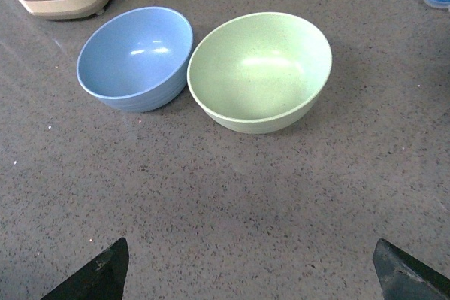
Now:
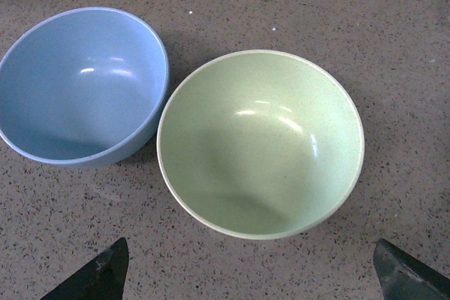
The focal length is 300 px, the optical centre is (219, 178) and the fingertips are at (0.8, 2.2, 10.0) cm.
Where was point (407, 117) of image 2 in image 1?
[378, 54]
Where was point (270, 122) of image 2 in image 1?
[269, 65]
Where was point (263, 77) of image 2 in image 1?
[260, 32]
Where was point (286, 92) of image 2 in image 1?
[278, 40]
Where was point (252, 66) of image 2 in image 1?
[251, 25]
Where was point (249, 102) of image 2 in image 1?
[252, 53]
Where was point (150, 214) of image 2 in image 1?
[185, 143]
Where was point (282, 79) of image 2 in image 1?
[273, 31]
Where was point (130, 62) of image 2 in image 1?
[166, 43]
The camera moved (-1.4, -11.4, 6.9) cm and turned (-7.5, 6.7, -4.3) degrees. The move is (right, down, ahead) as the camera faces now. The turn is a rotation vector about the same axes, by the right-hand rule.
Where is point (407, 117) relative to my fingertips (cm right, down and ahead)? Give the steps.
In image 1: (378, 54)
Lens distortion: small
Without the rotation = (378, 54) rotated by (7.5, -6.7, 4.3) degrees = (354, 25)
Parallax in y = 25 − 117 = -92 px
Pixels from centre = 25 − 178 = -153 px
Depth = (focal length × move down − pixels from centre × move ahead) ÷ parallax = (300 × (-11.4) − (-153) × 6.9) ÷ (-92) = (-3420 − (-1055.7)) ÷ (-92) = -2364.3 ÷ (-92) = 25.7 cm
Right of the camera ≈ 16.3 cm
Down from the camera ≈ -5.3 cm
From the fingertips = (right, down, depth) − fingertips = (16.3, -5.3, 25.7) − (0.8, 2.2, 10.0) = (15.5, -7.5, 15.7) cm
Would closing now pinch that exact spot? no
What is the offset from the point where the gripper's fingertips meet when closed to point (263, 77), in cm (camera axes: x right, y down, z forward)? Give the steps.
In image 1: (260, 32)
Lens distortion: small
Without the rotation = (260, 32) rotated by (7.5, -6.7, 4.3) degrees = (239, -16)
Parallax in y = -16 − 77 = -93 px
Pixels from centre = -16 − 178 = -194 px
Depth = (focal length × move down − pixels from centre × move ahead) ÷ parallax = (300 × (-11.4) − (-194) × 6.9) ÷ (-93) = (-3420 − (-1338.6)) ÷ (-93) = -2081.4 ÷ (-93) = 22.4 cm
Right of the camera = (x − centre x) × depth ÷ focal length = (263 − 219) × 22.4 ÷ 300 = 3.3 cm
Down from the camera = (y − centre y) × depth ÷ focal length = (77 − 178) × 22.4 ÷ 300 = -7.5 cm
From the fingertips = (right, down, depth) − fingertips = (3.3, -7.5, 22.4) − (0.8, 2.2, 10.0) = (2.5, -9.7, 12.4) cm
Would closing now pinch that exact spot? no
